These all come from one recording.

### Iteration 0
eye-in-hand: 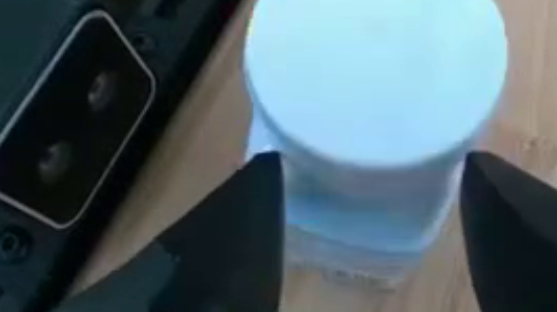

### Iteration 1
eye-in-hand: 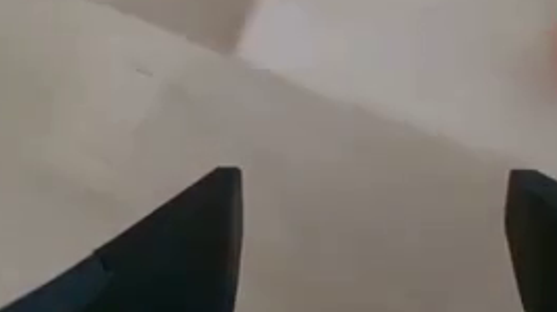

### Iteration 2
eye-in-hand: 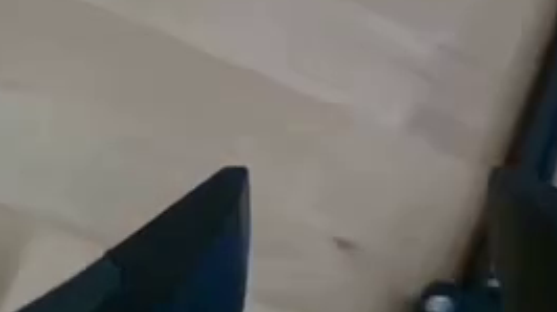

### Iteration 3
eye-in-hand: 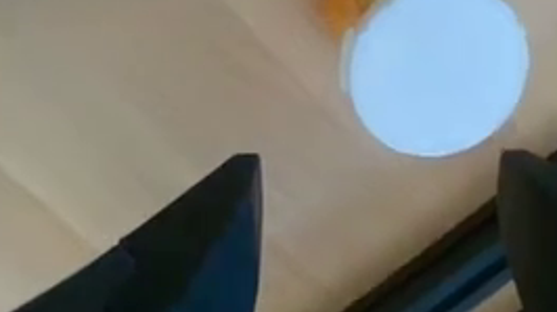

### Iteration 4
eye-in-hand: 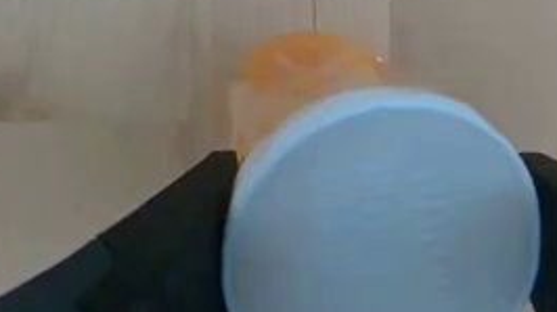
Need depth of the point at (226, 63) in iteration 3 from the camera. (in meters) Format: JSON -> {"answer_m": 0.224}
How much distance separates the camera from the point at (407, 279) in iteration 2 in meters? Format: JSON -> {"answer_m": 0.329}
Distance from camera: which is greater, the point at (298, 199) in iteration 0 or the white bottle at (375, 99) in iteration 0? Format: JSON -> {"answer": "point at (298, 199) in iteration 0"}
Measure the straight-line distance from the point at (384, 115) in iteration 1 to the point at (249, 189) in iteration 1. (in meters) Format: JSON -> {"answer_m": 0.040}
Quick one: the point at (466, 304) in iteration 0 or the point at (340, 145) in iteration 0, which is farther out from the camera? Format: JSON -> {"answer": "point at (466, 304) in iteration 0"}
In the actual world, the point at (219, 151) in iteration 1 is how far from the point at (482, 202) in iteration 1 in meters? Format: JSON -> {"answer_m": 0.069}
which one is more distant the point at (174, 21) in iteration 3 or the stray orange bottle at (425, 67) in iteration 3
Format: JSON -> {"answer": "point at (174, 21) in iteration 3"}
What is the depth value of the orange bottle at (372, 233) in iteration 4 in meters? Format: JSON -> {"answer_m": 0.088}
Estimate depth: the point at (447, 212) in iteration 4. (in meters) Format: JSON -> {"answer_m": 0.088}
